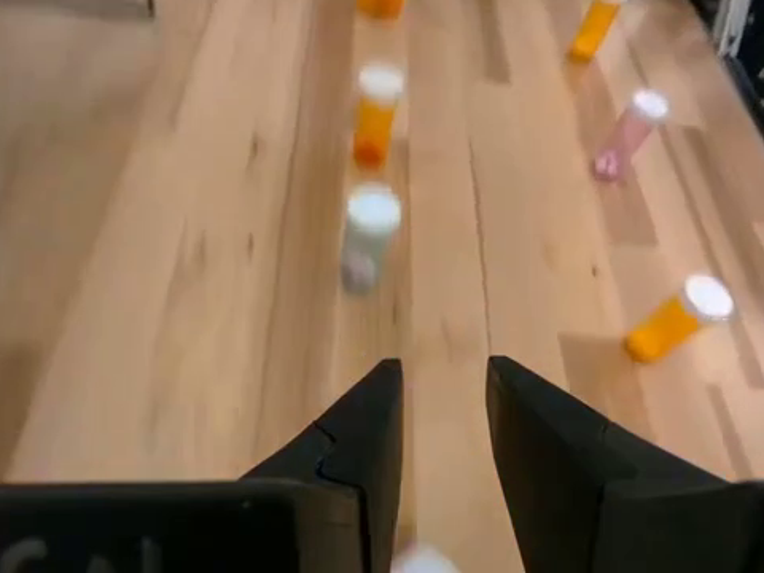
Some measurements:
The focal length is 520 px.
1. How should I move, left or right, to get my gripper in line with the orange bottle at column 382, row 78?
left
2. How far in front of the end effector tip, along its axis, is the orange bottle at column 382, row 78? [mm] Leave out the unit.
231
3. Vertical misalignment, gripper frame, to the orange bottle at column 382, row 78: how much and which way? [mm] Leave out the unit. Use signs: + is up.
70
